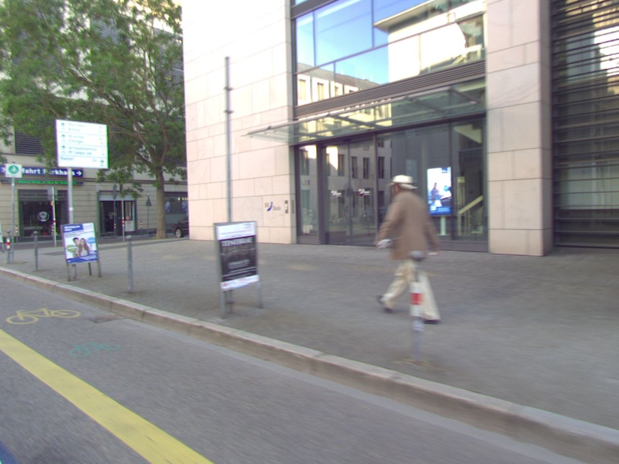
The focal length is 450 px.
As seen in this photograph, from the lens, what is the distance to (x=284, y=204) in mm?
15752

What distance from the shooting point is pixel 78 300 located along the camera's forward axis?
9060 millimetres

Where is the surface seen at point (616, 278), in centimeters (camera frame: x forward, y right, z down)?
(711, 505, 75)

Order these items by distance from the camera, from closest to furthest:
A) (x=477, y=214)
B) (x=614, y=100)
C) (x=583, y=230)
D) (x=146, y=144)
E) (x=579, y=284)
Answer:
(x=579, y=284) → (x=614, y=100) → (x=583, y=230) → (x=146, y=144) → (x=477, y=214)

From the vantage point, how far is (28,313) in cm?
823

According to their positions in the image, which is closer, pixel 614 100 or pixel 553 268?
pixel 553 268

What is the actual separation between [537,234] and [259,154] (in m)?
10.1

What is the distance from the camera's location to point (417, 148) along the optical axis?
32478mm

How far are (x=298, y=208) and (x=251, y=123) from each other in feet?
12.3

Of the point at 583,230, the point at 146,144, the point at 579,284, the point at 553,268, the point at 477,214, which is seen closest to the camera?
the point at 579,284

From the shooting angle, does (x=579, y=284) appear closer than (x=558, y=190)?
Yes

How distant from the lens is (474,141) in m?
30.3

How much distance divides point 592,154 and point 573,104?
1.21 m

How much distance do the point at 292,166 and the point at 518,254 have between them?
8103 mm

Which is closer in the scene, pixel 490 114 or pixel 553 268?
pixel 553 268

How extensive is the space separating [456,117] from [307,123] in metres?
3.98

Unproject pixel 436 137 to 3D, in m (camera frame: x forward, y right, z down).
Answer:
(30.93, 8.94, -6.43)

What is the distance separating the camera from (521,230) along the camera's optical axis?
9.95m

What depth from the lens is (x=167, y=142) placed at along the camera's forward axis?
25015 mm

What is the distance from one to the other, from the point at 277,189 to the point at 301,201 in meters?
0.96

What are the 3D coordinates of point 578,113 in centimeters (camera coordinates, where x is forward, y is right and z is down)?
(987, 618, -266)

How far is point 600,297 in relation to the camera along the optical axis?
5.97 meters

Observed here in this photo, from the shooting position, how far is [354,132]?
13662mm
